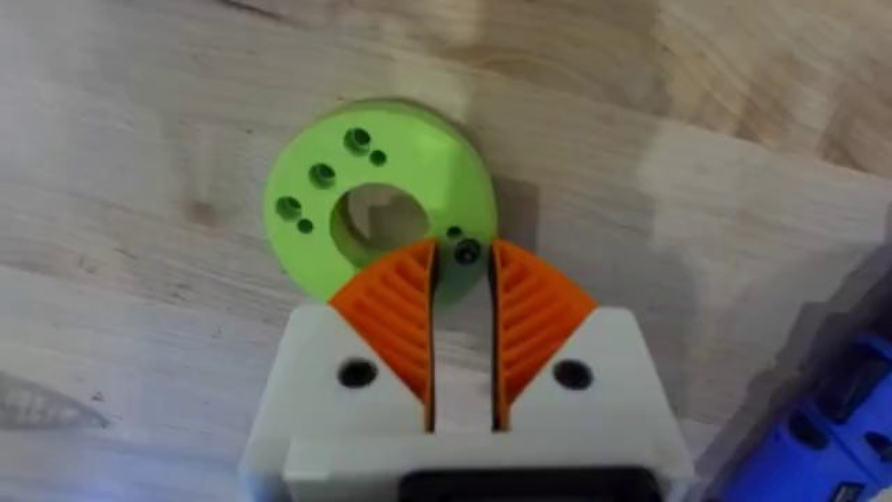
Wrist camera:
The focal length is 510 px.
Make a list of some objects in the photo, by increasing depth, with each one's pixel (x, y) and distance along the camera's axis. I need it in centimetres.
1. green plastic ring: [406, 147]; 18.0 cm
2. blue plastic object: [834, 444]; 21.6 cm

